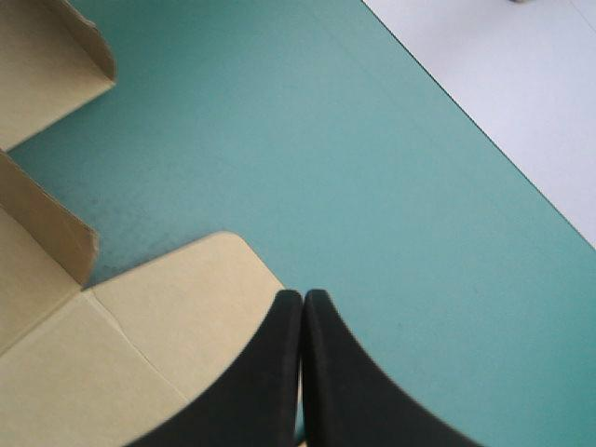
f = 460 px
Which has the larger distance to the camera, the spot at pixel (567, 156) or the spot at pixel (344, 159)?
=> the spot at pixel (567, 156)
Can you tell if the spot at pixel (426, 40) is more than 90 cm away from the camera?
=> no
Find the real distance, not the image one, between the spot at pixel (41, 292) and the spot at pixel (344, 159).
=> 23.7 cm
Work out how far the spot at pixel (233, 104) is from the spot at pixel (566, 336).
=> 38.8 cm
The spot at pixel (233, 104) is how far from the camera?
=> 35.1 cm
